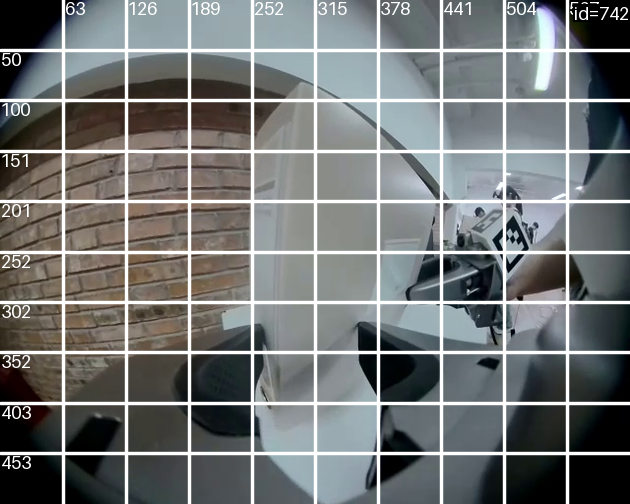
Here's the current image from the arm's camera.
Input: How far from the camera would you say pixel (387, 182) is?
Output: approximately 8.0 centimeters
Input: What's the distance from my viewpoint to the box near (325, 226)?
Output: approximately 6.1 centimeters
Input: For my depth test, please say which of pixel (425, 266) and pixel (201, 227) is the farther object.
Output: pixel (201, 227)
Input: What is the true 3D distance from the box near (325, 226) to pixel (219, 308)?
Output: approximately 49.3 centimeters
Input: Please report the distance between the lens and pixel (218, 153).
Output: approximately 32.6 centimeters
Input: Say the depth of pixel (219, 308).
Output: approximately 40.8 centimeters
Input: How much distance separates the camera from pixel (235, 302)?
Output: approximately 43.7 centimeters
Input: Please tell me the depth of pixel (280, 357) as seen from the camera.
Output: approximately 6.8 centimeters
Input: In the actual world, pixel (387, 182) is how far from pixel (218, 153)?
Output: approximately 45.4 centimeters
